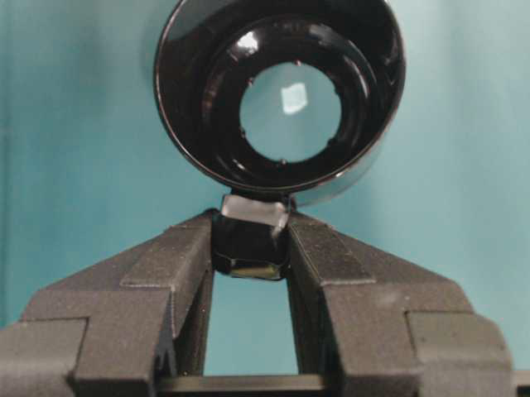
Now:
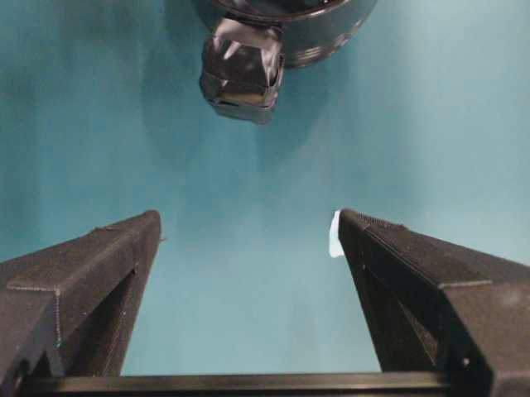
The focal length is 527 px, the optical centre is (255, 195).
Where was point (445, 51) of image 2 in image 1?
[399, 158]
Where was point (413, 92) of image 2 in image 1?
[375, 191]
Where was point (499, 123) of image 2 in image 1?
[448, 216]
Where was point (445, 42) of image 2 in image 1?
[400, 151]
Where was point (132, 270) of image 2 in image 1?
on the gripper
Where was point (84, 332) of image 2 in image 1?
on the gripper
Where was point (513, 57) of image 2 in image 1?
[455, 162]
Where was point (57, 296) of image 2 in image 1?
on the gripper
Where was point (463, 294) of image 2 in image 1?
on the gripper
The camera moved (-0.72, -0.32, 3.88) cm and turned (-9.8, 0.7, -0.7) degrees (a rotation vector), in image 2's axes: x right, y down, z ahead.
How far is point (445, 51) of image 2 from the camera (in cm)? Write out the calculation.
Same point in image 1: (399, 158)
Lens distortion: small
Without the rotation = (399, 158) rotated by (9.8, -0.7, 0.7) degrees = (397, 67)
Shift in x = 397 - 445 = -48 px
Pixels from centre = 397 - 255 = 142 px
Depth = (focal length · move right - pixels from centre · move ahead) / shift = (527 · (-0.72) - 142 · 3.88) / (-48) = (-379.44 - 550.96) / (-48) = -930.4 / (-48) = 19.4 cm
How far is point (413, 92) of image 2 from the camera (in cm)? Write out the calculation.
Same point in image 1: (375, 191)
Lens distortion: small
Without the rotation = (375, 191) rotated by (9.8, -0.7, 0.7) degrees = (371, 101)
Shift in x = 371 - 413 = -42 px
Pixels from centre = 371 - 255 = 116 px
Depth = (focal length · move right - pixels from centre · move ahead) / shift = (527 · (-0.72) - 116 · 3.88) / (-42) = (-379.44 - 450.08) / (-42) = -829.52 / (-42) = 19.8 cm
